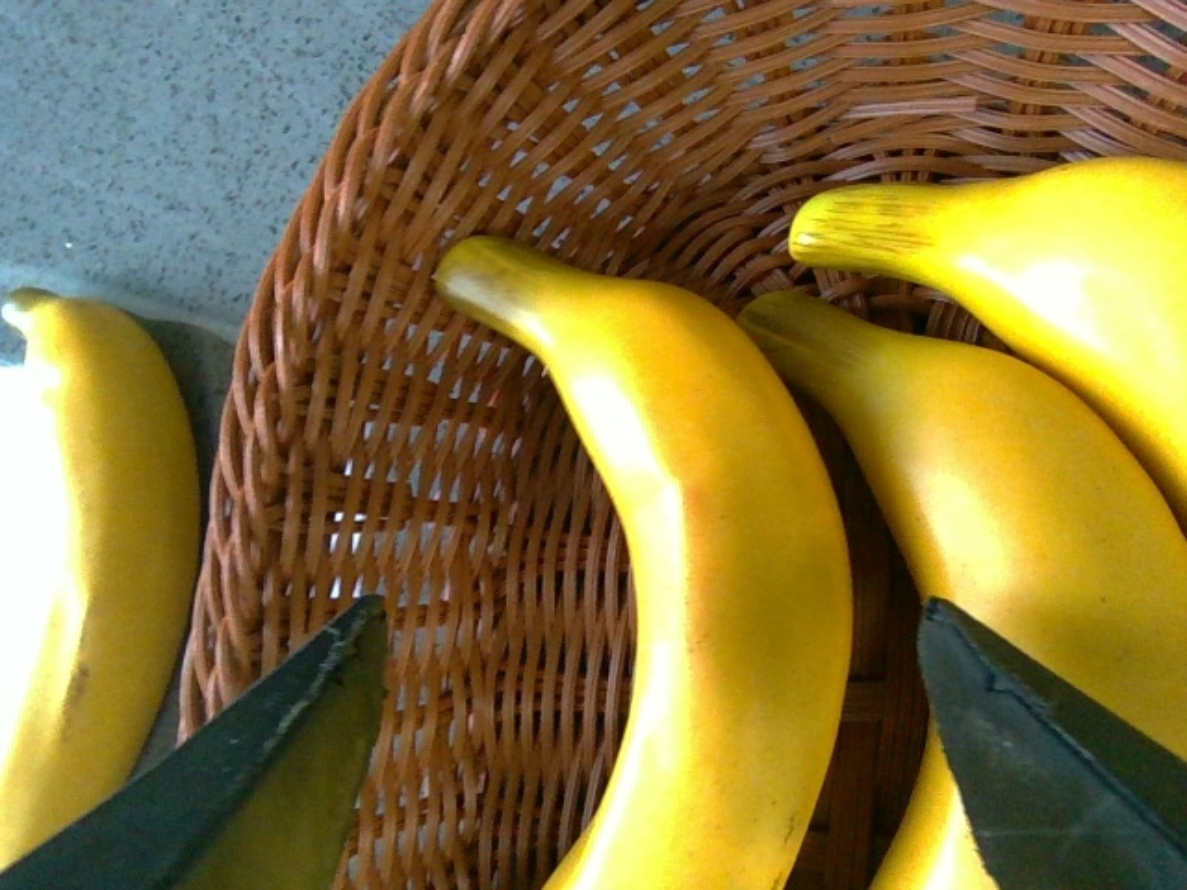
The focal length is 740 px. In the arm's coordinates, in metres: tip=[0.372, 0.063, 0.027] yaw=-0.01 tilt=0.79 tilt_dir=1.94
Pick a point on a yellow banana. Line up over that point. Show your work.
Yellow banana: pixel (707, 458)
Going straight down, the gripper lands at: (679, 616)
Error right in the image ~ 0.006 m
Error up in the image ~ 0.024 m
Image right, in the arm's axes = (cos(yaw), sin(yaw)) = (cos(-0.01), sin(-0.01)) = (1.000, -0.010)
Image up, in the arm's axes = (-sin(yaw), cos(yaw)) = (0.010, 1.000)
Move = error right * image right + error up * image up = 0.006 * (1.000, -0.010) + 0.024 * (0.010, 1.000) = (0.006, 0.024) m
Goal = tip + move = (0.372, 0.063) + (0.006, 0.024) = (0.378, 0.087) m
Length of the move = sqrt(0.006**2 + 0.024**2) = 0.025 m
Lined up to begin with (within 0.02 m)? 0.025 >= 0.02, so no
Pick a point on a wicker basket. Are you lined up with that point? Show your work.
Wicker basket: pixel (650, 138)
Going straight down, the gripper lands at: (679, 616)
Error right in the image ~ -0.009 m
Error up in the image ~ 0.095 m
Image right, in the arm's axes = (cos(yaw), sin(yaw)) = (cos(-0.01), sin(-0.01)) = (1.000, -0.010)
Image up, in the arm's axes = (-sin(yaw), cos(yaw)) = (0.010, 1.000)
Move = error right * image right + error up * image up = -0.009 * (1.000, -0.010) + 0.095 * (0.010, 1.000) = (-0.008, 0.095) m
Goal = tip + move = (0.372, 0.063) + (-0.008, 0.095) = (0.364, 0.158) m
Length of the move = sqrt((-0.008)**2 + 0.095**2) = 0.095 m
Lined up (within 0.02 m)? 0.095 >= 0.02, so no
